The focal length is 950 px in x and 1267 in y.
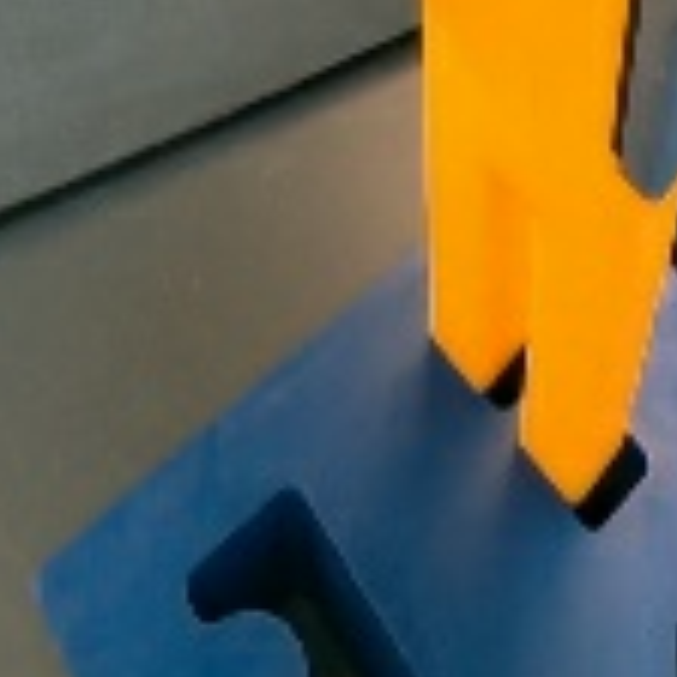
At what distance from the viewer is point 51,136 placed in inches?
13.09

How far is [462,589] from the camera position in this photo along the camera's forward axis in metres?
0.226

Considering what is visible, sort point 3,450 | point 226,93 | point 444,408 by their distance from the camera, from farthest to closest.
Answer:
point 226,93, point 3,450, point 444,408

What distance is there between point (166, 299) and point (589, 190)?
0.193 metres

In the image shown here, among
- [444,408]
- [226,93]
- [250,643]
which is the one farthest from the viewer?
[226,93]

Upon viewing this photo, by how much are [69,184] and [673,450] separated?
0.700 feet

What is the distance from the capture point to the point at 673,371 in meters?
0.248

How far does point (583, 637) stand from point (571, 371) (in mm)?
53

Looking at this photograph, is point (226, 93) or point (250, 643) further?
point (226, 93)

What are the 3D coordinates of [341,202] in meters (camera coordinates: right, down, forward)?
(0.001, -0.037, 0.338)

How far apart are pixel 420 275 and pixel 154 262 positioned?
0.351 ft

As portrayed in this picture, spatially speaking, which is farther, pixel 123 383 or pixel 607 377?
pixel 123 383

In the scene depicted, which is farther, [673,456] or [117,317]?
[117,317]

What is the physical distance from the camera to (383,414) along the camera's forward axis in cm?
24.6

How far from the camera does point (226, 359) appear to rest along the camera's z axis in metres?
0.313

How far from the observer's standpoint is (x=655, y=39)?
0.112 meters

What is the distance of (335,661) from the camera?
0.268m

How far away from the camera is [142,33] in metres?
0.337

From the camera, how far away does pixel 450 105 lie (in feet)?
0.588

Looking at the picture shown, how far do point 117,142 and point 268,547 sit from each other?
14.0cm

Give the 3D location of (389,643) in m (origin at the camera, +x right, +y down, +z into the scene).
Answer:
(0.013, 0.052, 0.226)

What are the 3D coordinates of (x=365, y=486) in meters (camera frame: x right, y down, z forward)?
(0.007, 0.027, 0.238)

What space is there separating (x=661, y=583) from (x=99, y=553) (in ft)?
0.433
